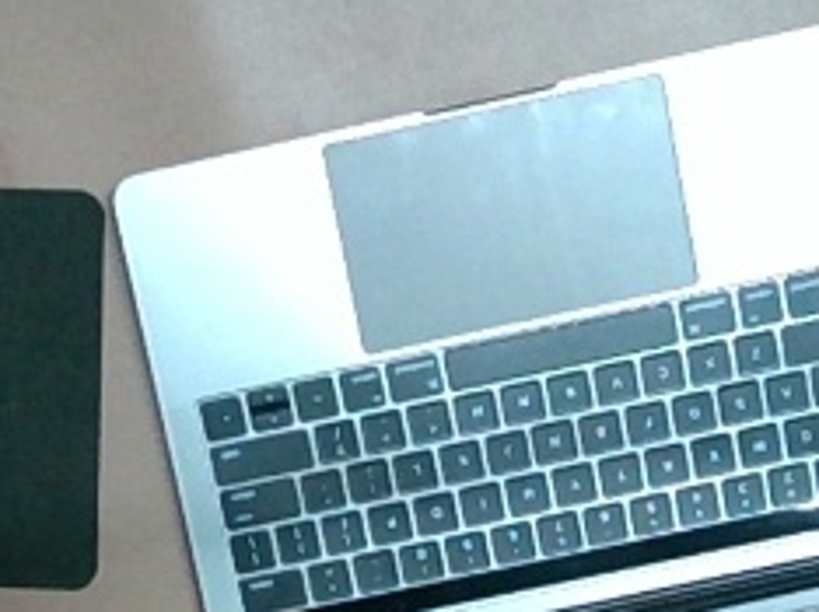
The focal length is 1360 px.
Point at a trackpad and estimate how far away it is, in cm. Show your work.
Location: (519, 208)
Opposite edges: (345, 249), (677, 177)
Apparent size = √((677 − 345)² + (249 − 177)²) = 340 px
Real size ≈ 13.2 cm
Depth = focal length × real size / apparent size = 1360 × 13.2 / 340 = 52.8 cm
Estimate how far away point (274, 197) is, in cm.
53.3
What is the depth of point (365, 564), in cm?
54.9
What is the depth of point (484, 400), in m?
0.540
